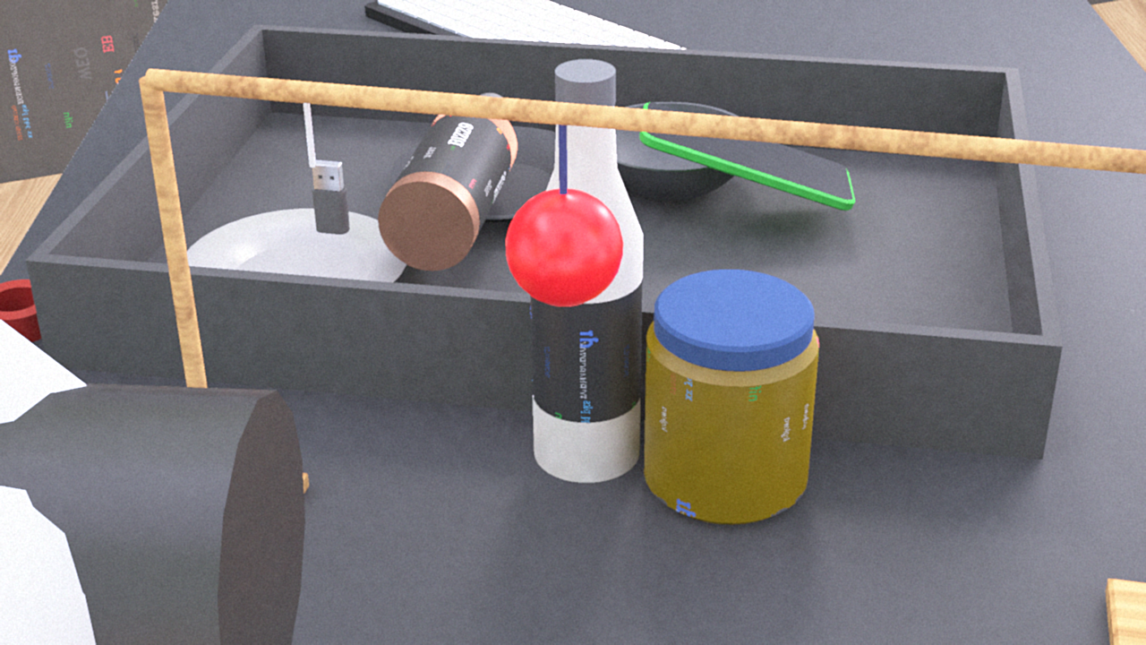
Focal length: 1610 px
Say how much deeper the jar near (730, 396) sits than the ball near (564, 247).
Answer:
The extra depth of the jar near (730, 396) over the ball near (564, 247) is 154 mm.
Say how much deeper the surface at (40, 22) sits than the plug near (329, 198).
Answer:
The extra depth of the surface at (40, 22) over the plug near (329, 198) is 2551 mm.
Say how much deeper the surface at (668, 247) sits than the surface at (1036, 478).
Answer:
The extra depth of the surface at (668, 247) over the surface at (1036, 478) is 228 mm.
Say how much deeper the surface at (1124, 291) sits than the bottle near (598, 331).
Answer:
The extra depth of the surface at (1124, 291) over the bottle near (598, 331) is 226 mm.
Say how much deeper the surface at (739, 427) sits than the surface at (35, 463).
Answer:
The extra depth of the surface at (739, 427) over the surface at (35, 463) is 465 mm.
